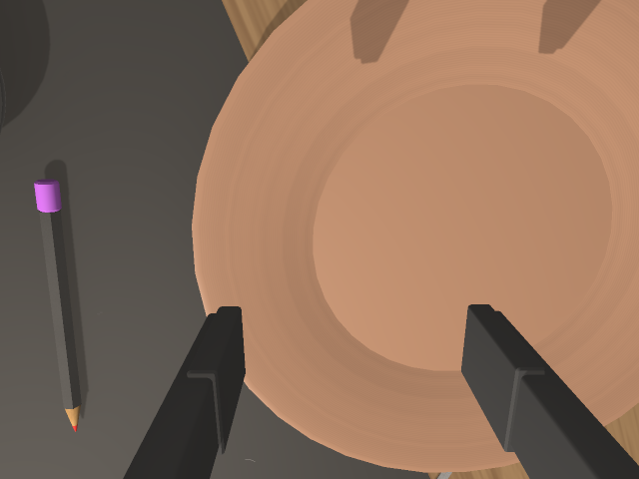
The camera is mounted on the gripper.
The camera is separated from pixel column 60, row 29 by 7.1 in.
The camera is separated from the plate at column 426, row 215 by 8.1 in.
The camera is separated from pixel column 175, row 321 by 8.8 in.
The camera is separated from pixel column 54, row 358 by 9.0 in.
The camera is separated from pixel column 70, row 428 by 9.6 in.
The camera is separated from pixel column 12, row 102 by 7.5 in.
